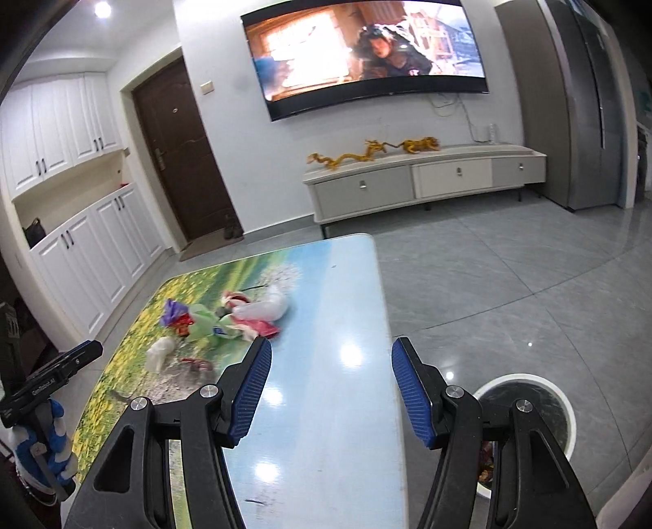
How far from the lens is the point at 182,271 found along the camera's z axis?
1903 mm

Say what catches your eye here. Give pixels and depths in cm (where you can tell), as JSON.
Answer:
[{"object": "wall-mounted television", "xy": [367, 53]}, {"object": "glossy meadow-print table", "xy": [338, 309], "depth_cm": 34.9}, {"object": "round white-rimmed waste bin", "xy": [569, 415]}]

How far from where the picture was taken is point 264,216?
1804mm

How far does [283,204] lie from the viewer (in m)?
1.754

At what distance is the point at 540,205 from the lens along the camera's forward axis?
1.319 metres

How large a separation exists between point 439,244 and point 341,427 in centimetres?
121.8

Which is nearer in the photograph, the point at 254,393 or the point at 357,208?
the point at 254,393

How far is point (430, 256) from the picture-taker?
3.843ft

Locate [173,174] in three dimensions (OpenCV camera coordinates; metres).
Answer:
(-1.648, -1.080, 2.086)

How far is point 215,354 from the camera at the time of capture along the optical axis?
0.333 metres

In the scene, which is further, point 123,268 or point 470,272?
point 123,268

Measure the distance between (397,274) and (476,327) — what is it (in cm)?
45.4

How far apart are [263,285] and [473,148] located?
1665mm

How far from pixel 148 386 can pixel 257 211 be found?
1641 millimetres

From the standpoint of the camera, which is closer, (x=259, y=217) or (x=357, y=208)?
(x=357, y=208)

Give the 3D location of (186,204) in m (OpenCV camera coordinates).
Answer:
(-1.550, -0.780, 2.292)

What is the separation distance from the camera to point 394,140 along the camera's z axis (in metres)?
1.483

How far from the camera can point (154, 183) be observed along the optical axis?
1991mm
